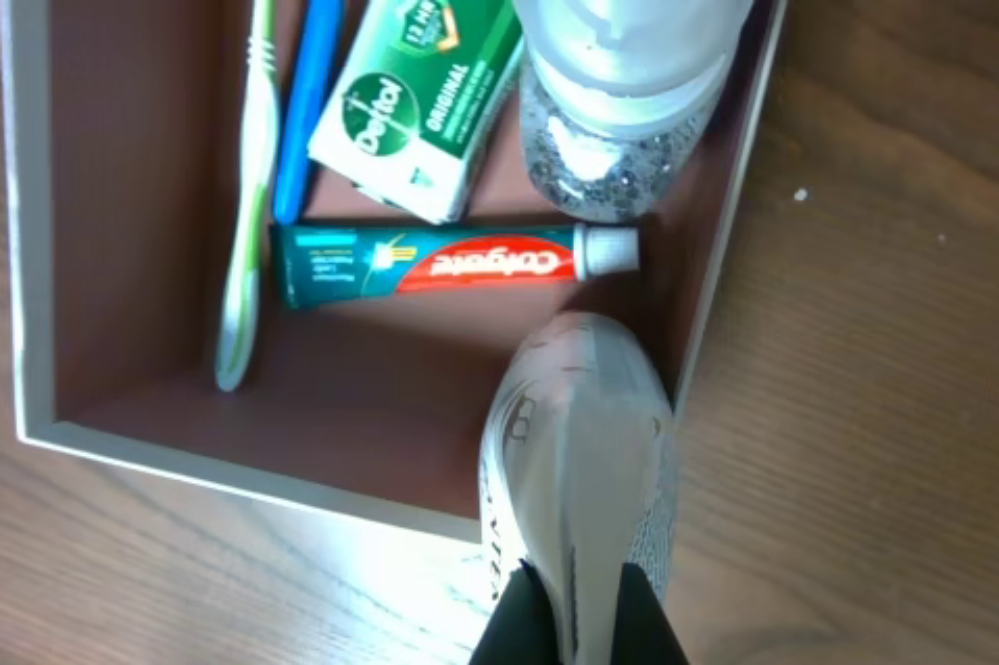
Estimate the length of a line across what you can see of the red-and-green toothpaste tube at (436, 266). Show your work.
Physical size ≈ 14.0 cm
Opposite edges: (278, 266), (637, 266)
Size in the image = 637 - 278 = 359 px
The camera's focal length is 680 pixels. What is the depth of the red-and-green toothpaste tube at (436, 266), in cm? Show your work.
Distance = focal length * physical size / size in the image = 680 * 14.0 / 359 = 26.5 cm
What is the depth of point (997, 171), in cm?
24.8
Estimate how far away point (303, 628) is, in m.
0.324
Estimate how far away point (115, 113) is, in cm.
21.7
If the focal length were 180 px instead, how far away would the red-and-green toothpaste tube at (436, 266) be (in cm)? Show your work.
Distance = focal length * physical size / size in the image = 180 * 14.0 / 359 = 7.0 cm
